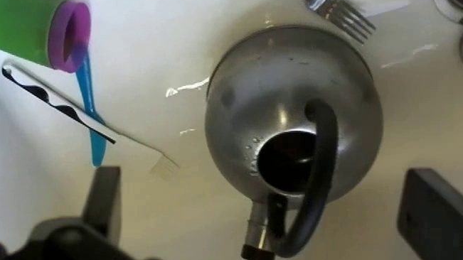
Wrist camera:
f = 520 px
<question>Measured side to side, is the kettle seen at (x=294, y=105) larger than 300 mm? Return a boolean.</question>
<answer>false</answer>
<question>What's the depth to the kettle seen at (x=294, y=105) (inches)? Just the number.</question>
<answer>19.4</answer>
